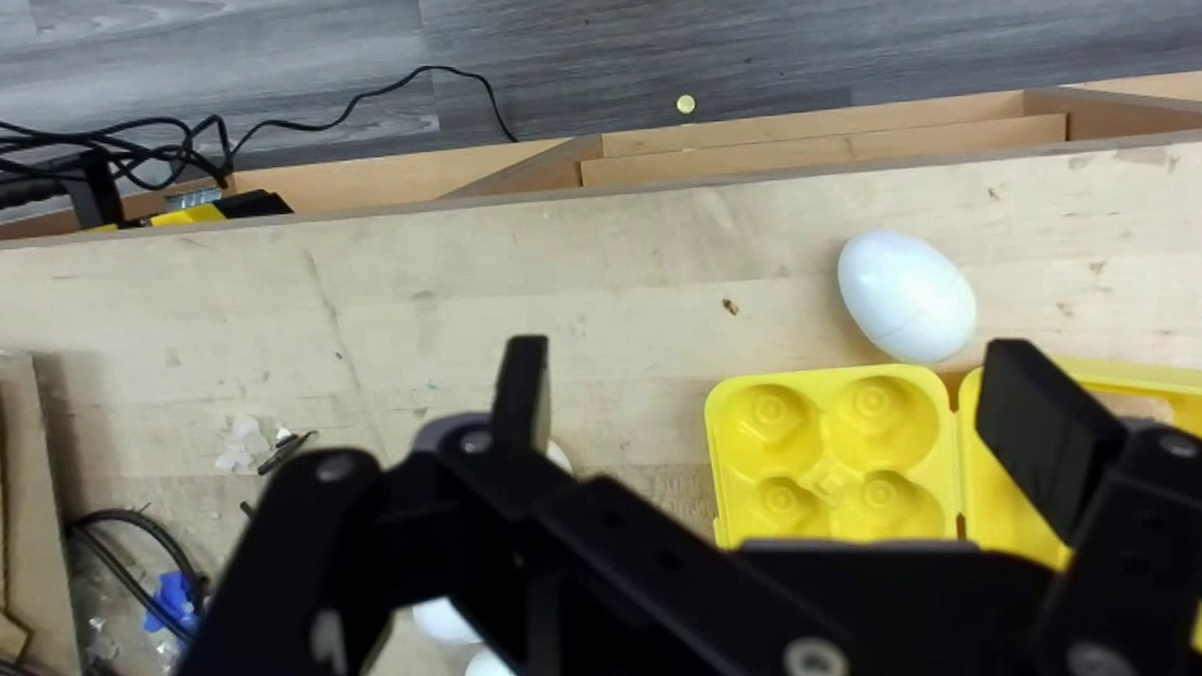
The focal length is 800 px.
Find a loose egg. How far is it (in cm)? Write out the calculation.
Position in the image: (906, 297)
Edge pixels: (849, 239), (960, 350)
Apparent size = √((960 − 849)² + (350 − 239)²) = 157 px
True size ≈ 6.2 cm
Depth = focal length × true size / apparent size = 800 × 6.2 / 157 = 31.6 cm
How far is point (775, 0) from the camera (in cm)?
122.0
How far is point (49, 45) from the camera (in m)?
1.468
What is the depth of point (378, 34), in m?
1.350
